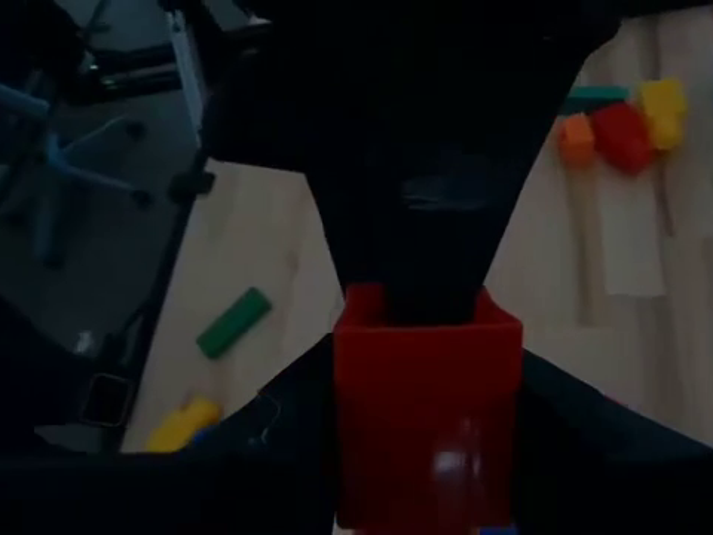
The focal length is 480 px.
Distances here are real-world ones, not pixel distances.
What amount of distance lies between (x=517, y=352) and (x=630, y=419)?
20 millimetres

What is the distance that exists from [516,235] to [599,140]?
0.376 ft

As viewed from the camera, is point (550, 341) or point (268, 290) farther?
point (268, 290)

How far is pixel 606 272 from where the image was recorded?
385mm

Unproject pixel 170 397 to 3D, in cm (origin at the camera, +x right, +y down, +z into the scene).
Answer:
(-17.9, 12.5, 46.6)

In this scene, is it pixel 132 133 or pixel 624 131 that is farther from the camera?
pixel 132 133

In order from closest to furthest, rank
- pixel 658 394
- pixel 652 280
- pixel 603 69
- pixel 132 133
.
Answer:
pixel 658 394 → pixel 652 280 → pixel 603 69 → pixel 132 133

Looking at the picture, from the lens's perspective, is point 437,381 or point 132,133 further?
point 132,133

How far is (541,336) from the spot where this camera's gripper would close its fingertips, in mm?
305

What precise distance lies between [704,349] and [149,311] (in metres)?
0.508

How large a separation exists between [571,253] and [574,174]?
82 mm

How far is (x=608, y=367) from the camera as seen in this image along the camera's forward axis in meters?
0.354

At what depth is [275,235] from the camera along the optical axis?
51.3 cm

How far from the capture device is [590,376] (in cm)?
35.6

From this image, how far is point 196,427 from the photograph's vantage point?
41.2 centimetres

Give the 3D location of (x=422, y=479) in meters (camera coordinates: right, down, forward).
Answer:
(0.012, 0.037, 0.084)

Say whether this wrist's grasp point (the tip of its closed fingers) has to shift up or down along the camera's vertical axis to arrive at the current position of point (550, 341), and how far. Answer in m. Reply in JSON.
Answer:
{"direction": "down", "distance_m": 0.040}

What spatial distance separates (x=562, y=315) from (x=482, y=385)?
1.101 ft

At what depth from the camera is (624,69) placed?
465 mm

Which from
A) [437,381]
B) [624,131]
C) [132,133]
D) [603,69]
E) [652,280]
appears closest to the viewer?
[437,381]

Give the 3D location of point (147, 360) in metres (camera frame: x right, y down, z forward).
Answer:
(-0.212, 0.095, 0.495)

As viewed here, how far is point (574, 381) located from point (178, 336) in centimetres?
47.2

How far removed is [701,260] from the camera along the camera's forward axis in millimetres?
366

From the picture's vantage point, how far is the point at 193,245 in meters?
0.545

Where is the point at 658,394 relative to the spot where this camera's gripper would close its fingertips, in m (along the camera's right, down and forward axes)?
(0.203, 0.072, 0.227)

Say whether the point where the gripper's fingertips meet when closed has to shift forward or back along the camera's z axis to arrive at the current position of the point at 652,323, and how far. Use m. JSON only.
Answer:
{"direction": "forward", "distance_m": 0.249}

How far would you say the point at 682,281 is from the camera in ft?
1.191
